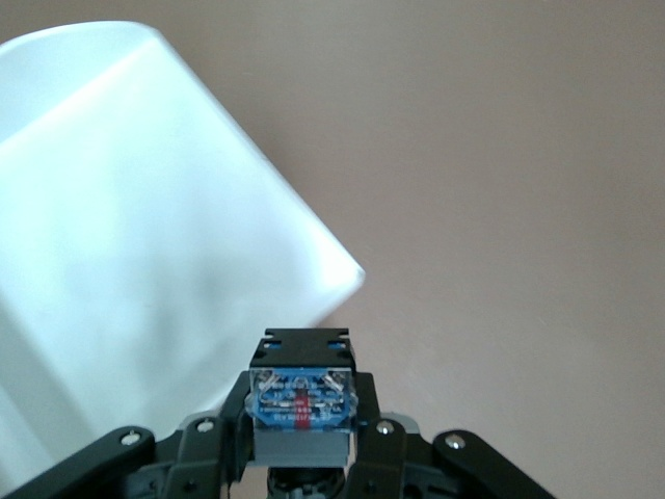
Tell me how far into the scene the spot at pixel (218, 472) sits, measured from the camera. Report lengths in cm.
9.3 cm
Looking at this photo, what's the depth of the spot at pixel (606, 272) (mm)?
360 mm
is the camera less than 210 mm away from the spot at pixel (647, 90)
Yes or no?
no
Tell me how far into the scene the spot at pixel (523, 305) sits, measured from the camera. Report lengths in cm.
35.7 cm
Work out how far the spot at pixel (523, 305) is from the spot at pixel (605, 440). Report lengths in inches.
5.1 in
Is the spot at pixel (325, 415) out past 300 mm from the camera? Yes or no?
no
